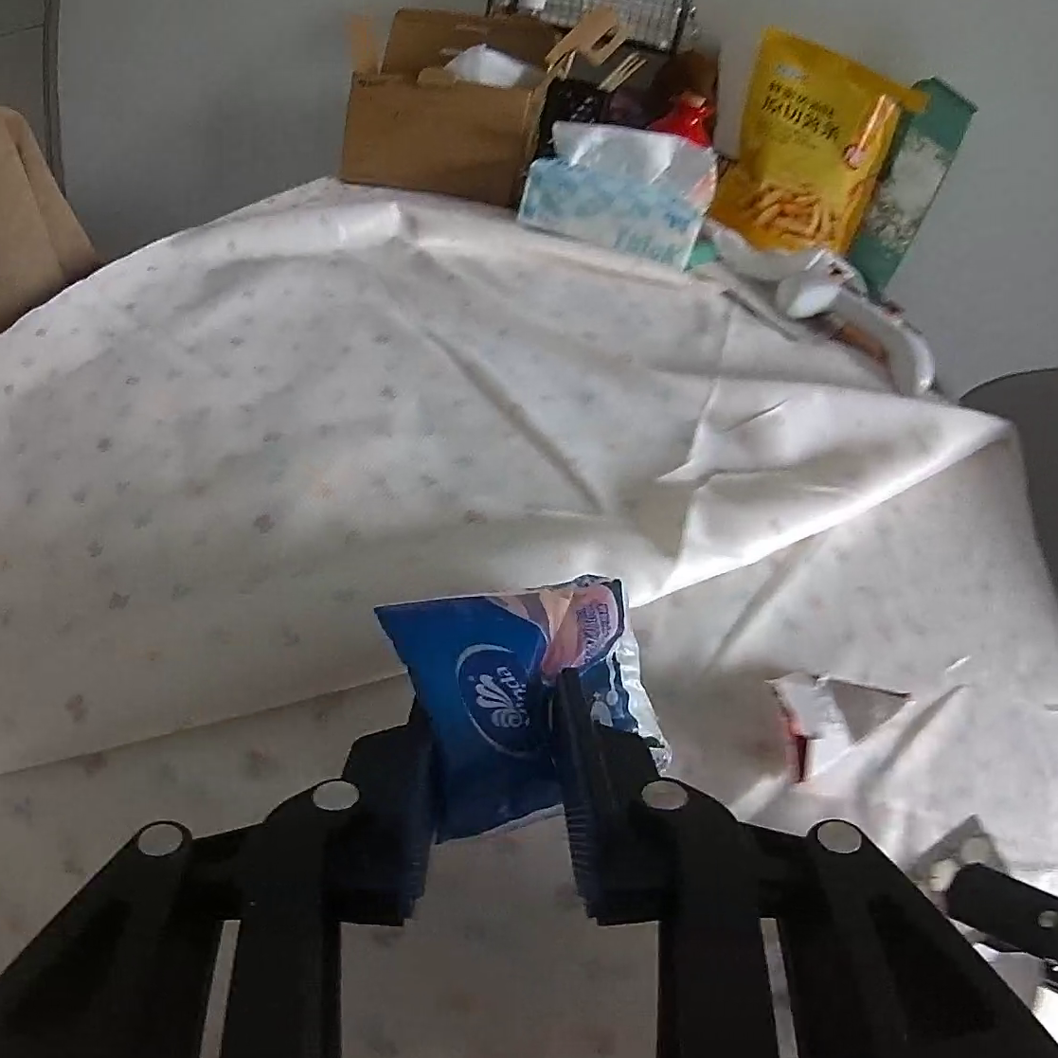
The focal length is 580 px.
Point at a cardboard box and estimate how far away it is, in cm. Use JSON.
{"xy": [413, 132], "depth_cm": 40.9}
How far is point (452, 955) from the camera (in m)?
0.117
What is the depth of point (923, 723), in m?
0.186
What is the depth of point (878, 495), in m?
0.268
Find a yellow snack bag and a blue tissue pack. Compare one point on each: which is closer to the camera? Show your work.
Yellow snack bag: at (818, 115), depth ≈ 46.4 cm
Blue tissue pack: at (482, 662), depth ≈ 11.5 cm
Depths: 11.5 < 46.4
Closer: blue tissue pack
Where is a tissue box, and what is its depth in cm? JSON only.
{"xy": [592, 205], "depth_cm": 39.4}
